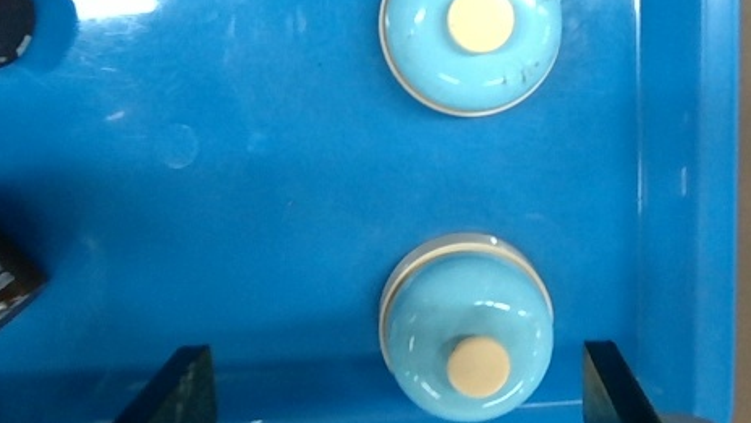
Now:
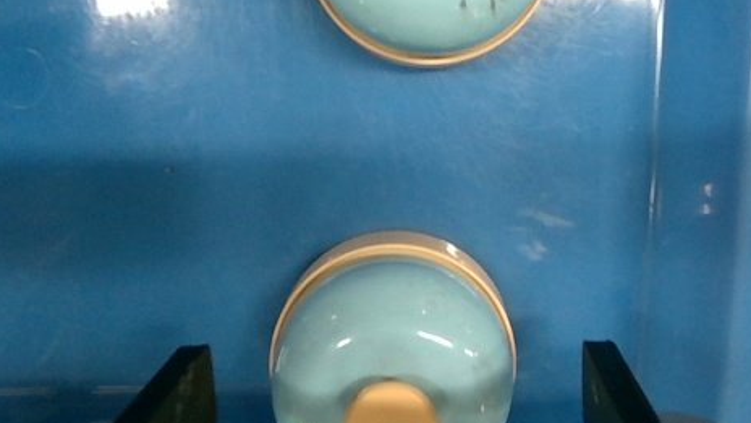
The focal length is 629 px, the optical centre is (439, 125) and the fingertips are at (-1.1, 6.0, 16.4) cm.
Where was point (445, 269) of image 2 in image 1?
[498, 258]
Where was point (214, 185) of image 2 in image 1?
[325, 211]
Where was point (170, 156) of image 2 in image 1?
[290, 192]
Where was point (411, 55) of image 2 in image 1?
[466, 111]
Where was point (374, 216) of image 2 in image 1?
[442, 224]
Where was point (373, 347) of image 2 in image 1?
[459, 316]
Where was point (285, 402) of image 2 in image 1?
[399, 358]
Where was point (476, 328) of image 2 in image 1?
[525, 296]
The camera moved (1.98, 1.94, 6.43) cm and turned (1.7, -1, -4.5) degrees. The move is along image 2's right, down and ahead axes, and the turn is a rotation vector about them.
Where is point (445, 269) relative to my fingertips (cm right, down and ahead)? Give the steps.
In image 1: (498, 258)
Lens distortion: small
With the camera's turn undone = (498, 258) rotated by (-1.7, 1, 4.5) degrees = (498, 283)
Disparity in x = 498 - 445 = 53 px
Pixels from centre = 498 - 439 = 59 px
Depth = (focal length · move right - pixels from centre · move ahead) / disparity = (629 · 1.98 - 59 · 6.43) / 53 = (1245.42 - 379.37) / 53 = 866.05 / 53 = 16.3 cm
Right of the camera = (x - centre x) · depth / focal length = (445 - 439) · 16.3 / 629 = 0.2 cm
Down from the camera = (y - centre y) · depth / focal length = (269 - 125) · 16.3 / 629 = 3.7 cm
From the fingertips = (right, down, depth) - fingertips = (0.2, 3.7, 16.3) - (-1.1, 6.0, 16.4) = (1.3, -2.3, -0.1) cm
Is that point where the fingertips would close? no
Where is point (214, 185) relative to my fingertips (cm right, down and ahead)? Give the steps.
In image 1: (325, 211)
Lens distortion: small
With the camera's turn undone = (325, 211) rotated by (-1.7, 1, 4.5) degrees = (329, 221)
Disparity in x = 329 - 214 = 115 px
Pixels from centre = 329 - 439 = -110 px
Depth = (focal length · move right - pixels from centre · move ahead) / disparity = (629 · 1.98 - (-110) · 6.43) / 115 = (1245.42 - (-707.3)) / 115 = 1952.72 / 115 = 17.0 cm
Right of the camera = (x - centre x) · depth / focal length = (214 - 439) · 17.0 / 629 = -6.1 cm
Down from the camera = (y - centre y) · depth / focal length = (185 - 125) · 17.0 / 629 = 1.6 cm
From the fingertips = (right, down, depth) - fingertips = (-6.1, 1.6, 17.0) - (-1.1, 6.0, 16.4) = (-5.0, -4.4, 0.6) cm
Is that point where the fingertips would close? no
